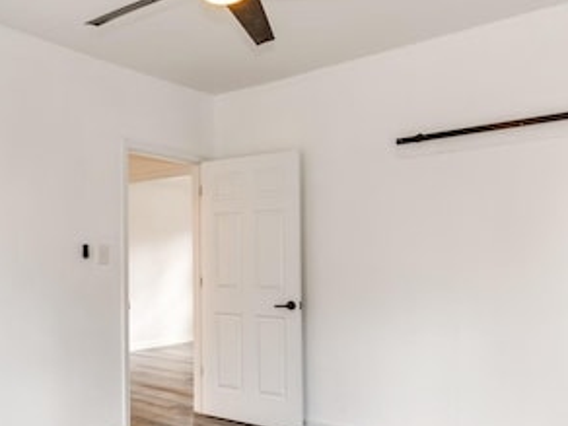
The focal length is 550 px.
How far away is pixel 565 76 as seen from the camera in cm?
354

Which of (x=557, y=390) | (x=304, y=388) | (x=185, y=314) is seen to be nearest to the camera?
(x=557, y=390)

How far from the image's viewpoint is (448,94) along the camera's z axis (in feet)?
12.9

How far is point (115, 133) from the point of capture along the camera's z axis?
161 inches

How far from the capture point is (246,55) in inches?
161

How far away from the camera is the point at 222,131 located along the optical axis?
197 inches

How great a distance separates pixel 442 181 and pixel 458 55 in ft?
2.66

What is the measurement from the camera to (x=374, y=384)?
156 inches

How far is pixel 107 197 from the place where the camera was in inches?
156

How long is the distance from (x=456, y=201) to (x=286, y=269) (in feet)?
4.30

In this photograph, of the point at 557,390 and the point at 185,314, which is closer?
the point at 557,390

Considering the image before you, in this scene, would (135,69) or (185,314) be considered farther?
(185,314)

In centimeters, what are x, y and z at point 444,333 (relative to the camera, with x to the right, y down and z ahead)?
(106, 83, 374)

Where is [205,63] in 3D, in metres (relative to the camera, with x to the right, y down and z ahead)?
(-0.60, -1.07, 4.21)

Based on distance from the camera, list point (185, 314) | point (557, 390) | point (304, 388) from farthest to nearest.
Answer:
point (185, 314) > point (304, 388) > point (557, 390)

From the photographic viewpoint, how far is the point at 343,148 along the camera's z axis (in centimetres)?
433

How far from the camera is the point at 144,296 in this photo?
831 cm

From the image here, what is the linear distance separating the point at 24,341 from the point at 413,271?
8.71 ft

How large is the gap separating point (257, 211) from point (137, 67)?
1416 millimetres

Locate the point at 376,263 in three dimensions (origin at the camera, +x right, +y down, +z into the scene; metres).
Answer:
(0.65, 0.39, 4.08)

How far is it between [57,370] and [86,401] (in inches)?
13.4

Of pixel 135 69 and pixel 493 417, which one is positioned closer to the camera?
pixel 493 417

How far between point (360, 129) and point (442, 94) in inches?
23.8
